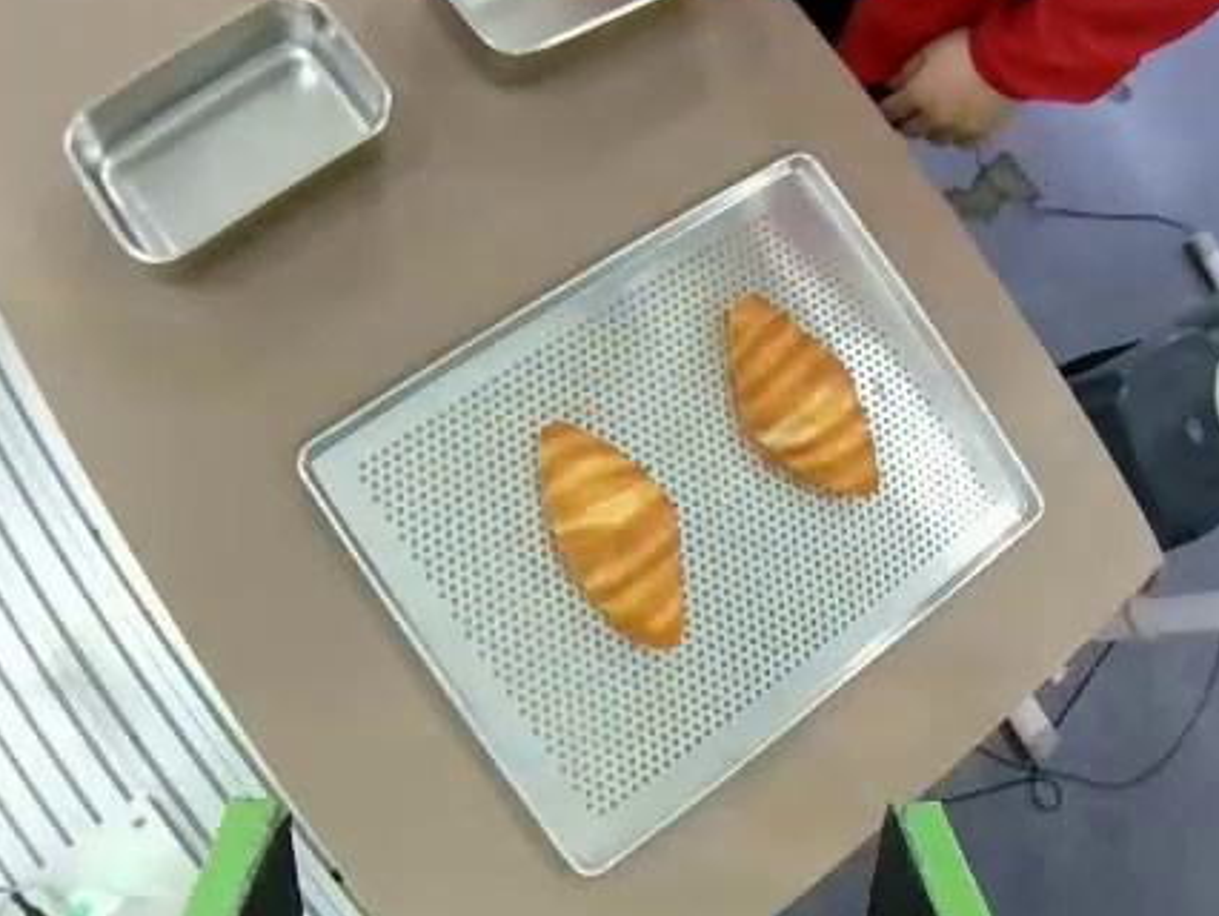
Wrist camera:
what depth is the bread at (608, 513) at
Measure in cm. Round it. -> 58 centimetres.
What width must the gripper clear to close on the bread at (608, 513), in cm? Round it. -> 7 centimetres.
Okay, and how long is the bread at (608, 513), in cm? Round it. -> 13 centimetres.
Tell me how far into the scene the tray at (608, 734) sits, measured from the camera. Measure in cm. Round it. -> 62 centimetres.
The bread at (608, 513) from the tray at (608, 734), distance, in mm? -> 136 millimetres.
